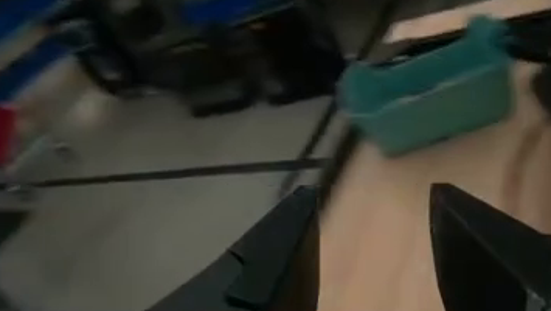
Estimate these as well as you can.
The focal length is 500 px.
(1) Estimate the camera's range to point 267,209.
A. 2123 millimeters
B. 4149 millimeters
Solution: A
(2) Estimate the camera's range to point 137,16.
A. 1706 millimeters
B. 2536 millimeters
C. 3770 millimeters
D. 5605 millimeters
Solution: C
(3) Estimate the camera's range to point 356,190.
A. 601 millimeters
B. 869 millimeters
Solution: A
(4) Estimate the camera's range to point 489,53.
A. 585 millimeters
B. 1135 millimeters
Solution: A
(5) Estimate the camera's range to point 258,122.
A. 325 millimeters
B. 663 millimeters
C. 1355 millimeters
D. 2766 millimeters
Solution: D
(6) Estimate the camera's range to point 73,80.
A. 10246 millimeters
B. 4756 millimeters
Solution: B
